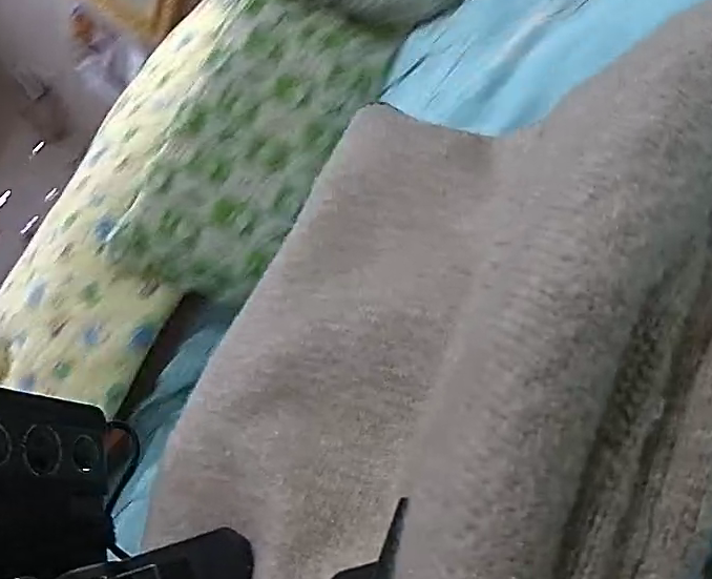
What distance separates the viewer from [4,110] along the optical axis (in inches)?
109.40

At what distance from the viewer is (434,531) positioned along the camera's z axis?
0.084m

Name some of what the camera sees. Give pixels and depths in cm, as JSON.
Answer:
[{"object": "sweater", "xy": [622, 309], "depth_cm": 8.6}, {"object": "yellow-green floral quilt", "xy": [64, 284], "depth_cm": 74.0}]

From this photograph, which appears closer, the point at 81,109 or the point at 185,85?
the point at 185,85

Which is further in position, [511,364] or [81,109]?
[81,109]

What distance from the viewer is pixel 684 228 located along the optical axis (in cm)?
9.1

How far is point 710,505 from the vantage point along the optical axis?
3.01 inches

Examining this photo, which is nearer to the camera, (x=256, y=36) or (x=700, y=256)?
(x=700, y=256)

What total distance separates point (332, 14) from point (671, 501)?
0.742 metres

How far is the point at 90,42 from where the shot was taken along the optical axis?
6.015ft

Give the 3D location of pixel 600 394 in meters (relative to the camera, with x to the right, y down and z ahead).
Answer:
(0.034, 0.015, 0.084)

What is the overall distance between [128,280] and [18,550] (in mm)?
568

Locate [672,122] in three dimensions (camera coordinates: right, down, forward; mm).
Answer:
(51, -29, 95)

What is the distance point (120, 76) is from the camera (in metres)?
1.943

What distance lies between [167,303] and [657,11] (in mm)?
605

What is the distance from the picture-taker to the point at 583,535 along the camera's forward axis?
82mm

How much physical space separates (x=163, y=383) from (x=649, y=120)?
0.728 metres

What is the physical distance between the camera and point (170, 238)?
0.705 m
